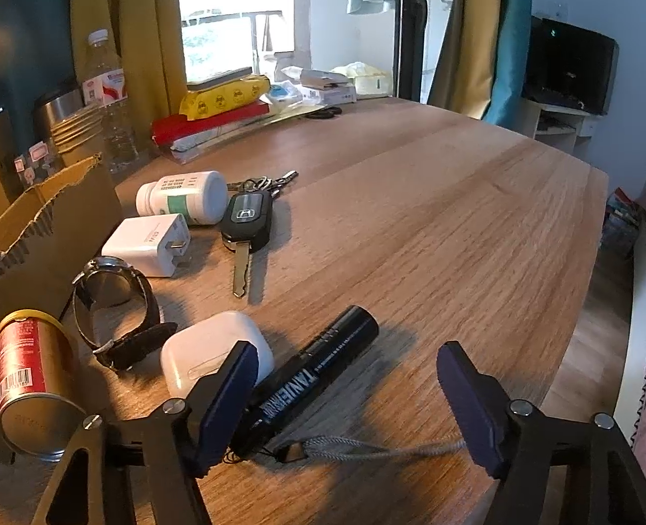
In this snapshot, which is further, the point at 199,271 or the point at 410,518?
the point at 199,271

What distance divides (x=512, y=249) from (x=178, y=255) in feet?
0.785

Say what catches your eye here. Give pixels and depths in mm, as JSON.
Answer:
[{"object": "black flashlight", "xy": [316, 376], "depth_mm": 121}]

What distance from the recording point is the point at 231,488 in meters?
0.099

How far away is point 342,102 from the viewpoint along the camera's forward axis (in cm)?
49.6

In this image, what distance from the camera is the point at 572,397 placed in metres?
0.708

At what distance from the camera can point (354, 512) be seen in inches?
3.55

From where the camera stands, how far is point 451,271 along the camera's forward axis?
0.184m

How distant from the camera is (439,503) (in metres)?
0.088

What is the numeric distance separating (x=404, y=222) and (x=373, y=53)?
2394 mm

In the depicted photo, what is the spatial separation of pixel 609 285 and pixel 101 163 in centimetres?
180.0

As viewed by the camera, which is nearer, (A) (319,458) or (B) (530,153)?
(A) (319,458)

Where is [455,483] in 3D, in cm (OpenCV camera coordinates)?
(5.1, 9.0, 9.4)

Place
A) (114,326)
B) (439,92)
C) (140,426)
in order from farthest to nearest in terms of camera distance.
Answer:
(439,92), (114,326), (140,426)

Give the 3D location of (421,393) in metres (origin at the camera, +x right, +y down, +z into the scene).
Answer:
(0.044, 0.060, 0.128)

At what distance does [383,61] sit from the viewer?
1.948 meters

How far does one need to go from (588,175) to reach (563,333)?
0.299 m

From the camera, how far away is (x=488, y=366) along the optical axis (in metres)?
0.133
